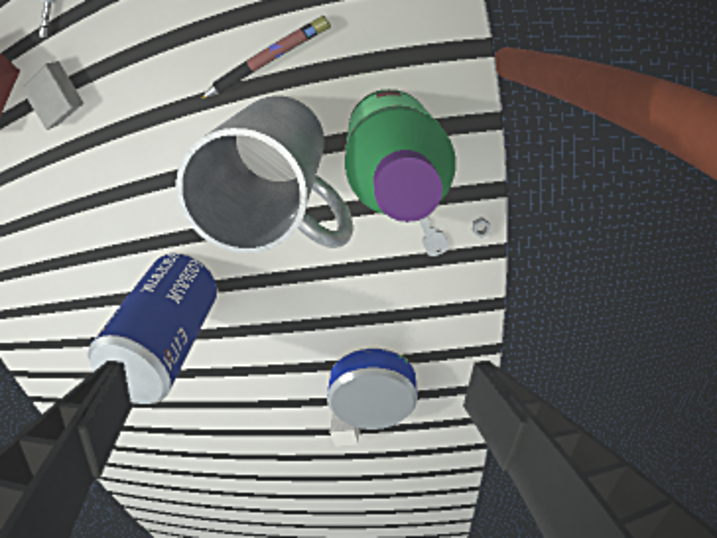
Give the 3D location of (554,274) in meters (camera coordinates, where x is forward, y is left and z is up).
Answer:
(1.399, -0.697, -0.015)

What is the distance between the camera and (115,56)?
252 millimetres

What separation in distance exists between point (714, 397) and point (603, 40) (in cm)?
200.0

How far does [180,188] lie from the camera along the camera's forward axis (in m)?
0.197

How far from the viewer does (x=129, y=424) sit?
0.480m

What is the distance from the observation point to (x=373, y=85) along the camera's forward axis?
0.894 feet

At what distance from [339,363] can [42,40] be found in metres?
0.389

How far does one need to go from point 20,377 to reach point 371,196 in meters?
0.571

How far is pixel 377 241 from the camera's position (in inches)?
13.15

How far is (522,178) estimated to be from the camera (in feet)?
4.034

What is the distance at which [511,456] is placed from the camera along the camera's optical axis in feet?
0.326

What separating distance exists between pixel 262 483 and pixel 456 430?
0.920 ft

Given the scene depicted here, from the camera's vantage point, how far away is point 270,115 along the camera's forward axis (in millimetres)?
217

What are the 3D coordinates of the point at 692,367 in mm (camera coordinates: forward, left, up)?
(1634, -1692, -443)

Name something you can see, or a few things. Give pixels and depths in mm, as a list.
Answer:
- pen (268, 56): 252 mm
- nut (485, 231): 322 mm
- can (156, 326): 263 mm
- key (434, 239): 328 mm
- bottle (404, 168): 178 mm
- mug (259, 180): 296 mm
